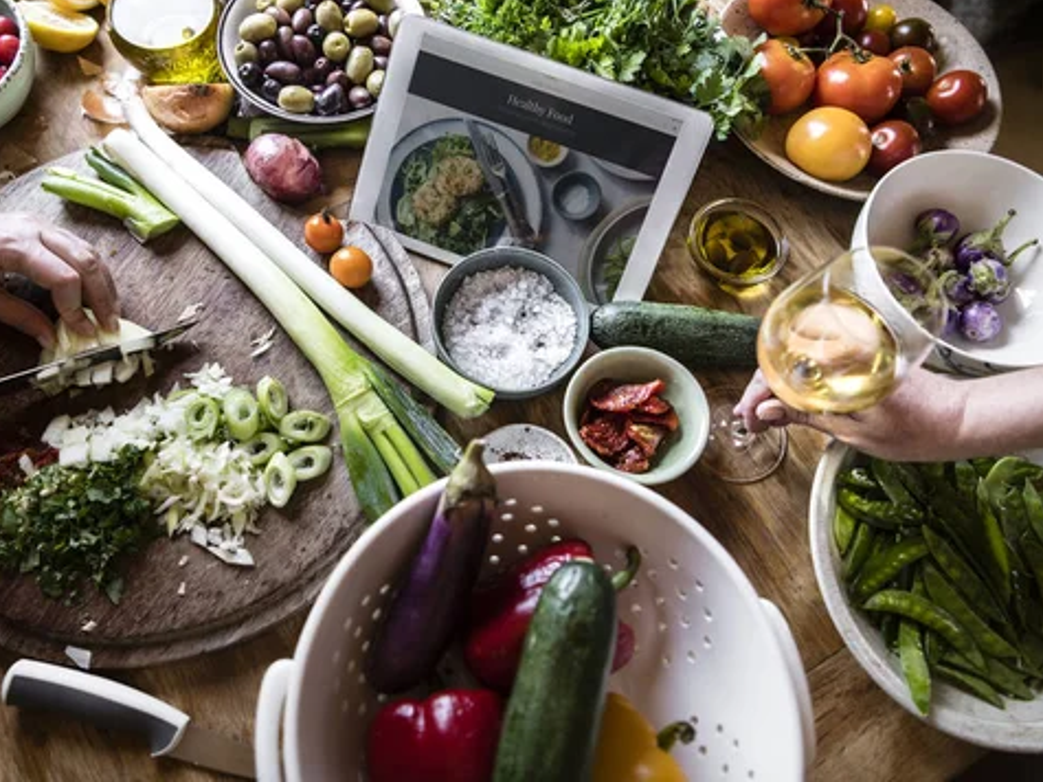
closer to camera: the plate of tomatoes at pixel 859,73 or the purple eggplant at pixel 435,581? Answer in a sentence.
In this photo, of the plate of tomatoes at pixel 859,73 and the purple eggplant at pixel 435,581, the one closer to the camera is the purple eggplant.
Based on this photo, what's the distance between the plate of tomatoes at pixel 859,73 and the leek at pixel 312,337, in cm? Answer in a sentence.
The Euclidean distance from the plate of tomatoes at pixel 859,73 to the leek at pixel 312,337 measures 49.4 cm.
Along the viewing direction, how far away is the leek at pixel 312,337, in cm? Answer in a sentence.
The depth of the leek at pixel 312,337 is 90.3 cm.
